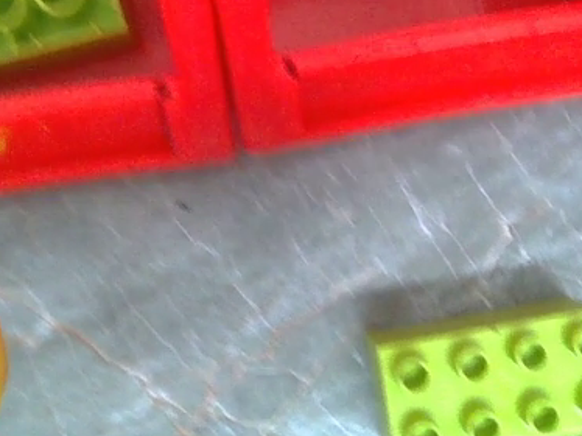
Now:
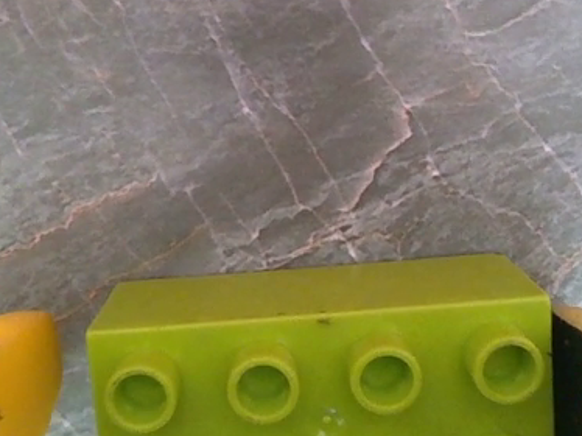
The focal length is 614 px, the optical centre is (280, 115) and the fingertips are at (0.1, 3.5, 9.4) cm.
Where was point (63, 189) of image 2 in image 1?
[329, 279]
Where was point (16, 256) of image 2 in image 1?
[305, 320]
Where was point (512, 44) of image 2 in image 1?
[556, 185]
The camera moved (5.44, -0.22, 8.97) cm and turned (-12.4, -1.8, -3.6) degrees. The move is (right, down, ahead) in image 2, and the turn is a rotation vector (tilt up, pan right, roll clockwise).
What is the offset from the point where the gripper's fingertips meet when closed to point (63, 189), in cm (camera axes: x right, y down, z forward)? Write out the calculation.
Match in image 1: (329, 279)
Lens distortion: small
Without the rotation = (329, 279) rotated by (12.4, 1.8, 3.6) degrees = (341, 146)
Parallax in x = 341 - 63 = 278 px
Pixels from centre = 341 - 280 = 61 px
Depth = (focal length * move right - pixels from centre * move ahead) / parallax = (614 * 5.44 - 61 * 8.97) / 278 = (3340.16 - 547.17) / 278 = 2792.99 / 278 = 10.0 cm
Right of the camera = (x - centre x) * depth / focal length = (63 - 280) * 10.0 / 614 = -3.5 cm
Down from the camera = (y - centre y) * depth / focal length = (189 - 115) * 10.0 / 614 = 1.2 cm
From the fingertips = (right, down, depth) - fingertips = (-3.5, 1.2, 10.0) - (0.1, 3.5, 9.4) = (-3.6, -2.3, 0.6) cm
If I closed now, would that point be between the fingertips? no
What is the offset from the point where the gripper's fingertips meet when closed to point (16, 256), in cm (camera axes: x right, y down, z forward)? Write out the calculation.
Match in image 1: (305, 320)
Lens distortion: small
Without the rotation = (305, 320) rotated by (12.4, 1.8, 3.6) degrees = (315, 182)
Parallax in x = 315 - 16 = 299 px
Pixels from centre = 315 - 280 = 35 px
Depth = (focal length * move right - pixels from centre * move ahead) / parallax = (614 * 5.44 - 35 * 8.97) / 299 = (3340.16 - 313.95) / 299 = 3026.21 / 299 = 10.1 cm
Right of the camera = (x - centre x) * depth / focal length = (16 - 280) * 10.1 / 614 = -4.3 cm
Down from the camera = (y - centre y) * depth / focal length = (256 - 115) * 10.1 / 614 = 2.3 cm
From the fingertips = (right, down, depth) - fingertips = (-4.3, 2.3, 10.1) - (0.1, 3.5, 9.4) = (-4.4, -1.2, 0.7) cm
If I closed now, would that point be between the fingertips? maybe
